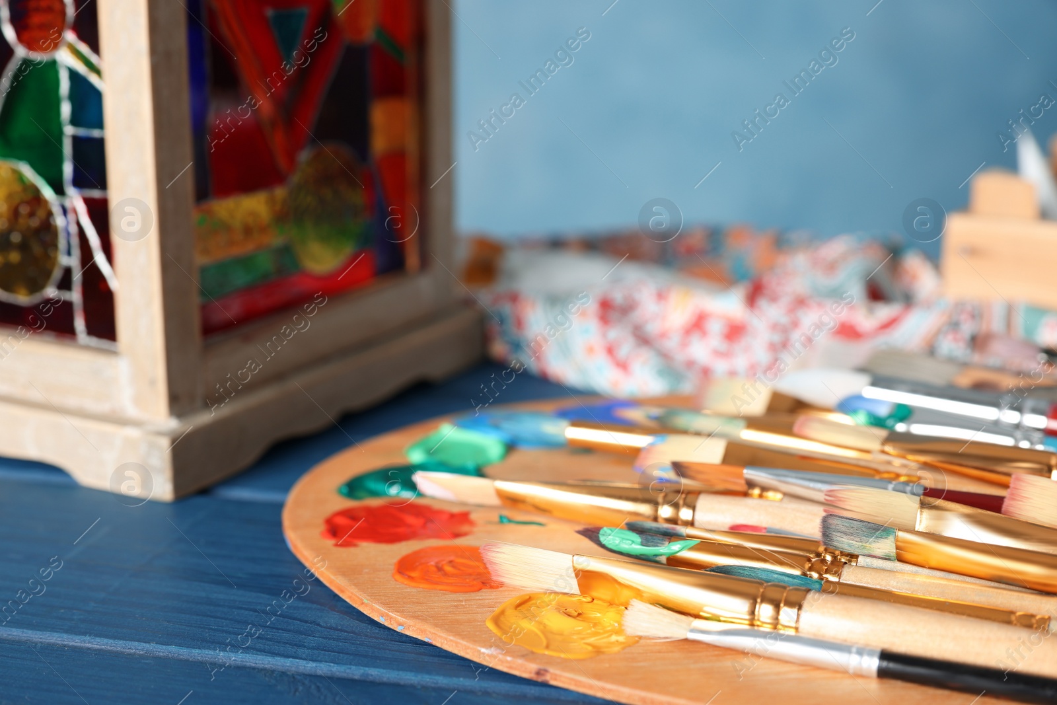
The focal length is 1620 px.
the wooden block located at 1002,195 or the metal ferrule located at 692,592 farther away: The wooden block.
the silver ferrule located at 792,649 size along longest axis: 3.5 cm.
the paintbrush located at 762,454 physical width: 0.9 cm.
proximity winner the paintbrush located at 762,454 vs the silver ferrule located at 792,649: The silver ferrule.
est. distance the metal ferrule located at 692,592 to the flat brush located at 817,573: 2.7 cm.
